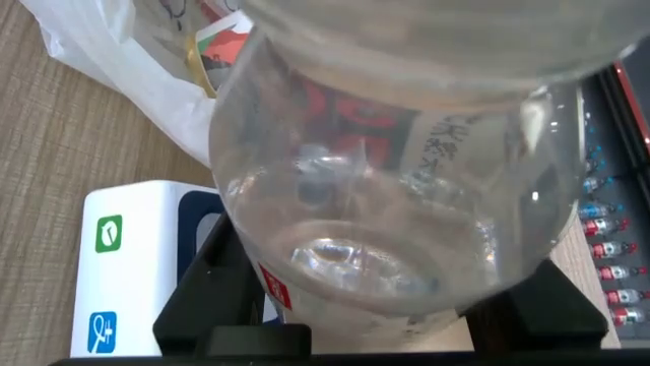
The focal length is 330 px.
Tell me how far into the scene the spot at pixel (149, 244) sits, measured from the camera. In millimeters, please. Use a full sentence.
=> The depth of the spot at pixel (149, 244) is 160 mm.
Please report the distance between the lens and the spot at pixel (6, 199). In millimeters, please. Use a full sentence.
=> From the viewpoint of this photo, the spot at pixel (6, 199) is 155 mm away.
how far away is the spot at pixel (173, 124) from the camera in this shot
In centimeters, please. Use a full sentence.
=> Measured from the camera, the spot at pixel (173, 124) is 17.9 cm away.
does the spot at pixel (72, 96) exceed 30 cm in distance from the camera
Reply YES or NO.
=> NO.
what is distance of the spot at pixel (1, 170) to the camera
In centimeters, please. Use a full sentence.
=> The spot at pixel (1, 170) is at a depth of 15.6 cm.
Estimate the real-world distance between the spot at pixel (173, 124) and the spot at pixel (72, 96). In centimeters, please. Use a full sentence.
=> Going straight from the spot at pixel (173, 124) to the spot at pixel (72, 96) covers 6.9 cm.
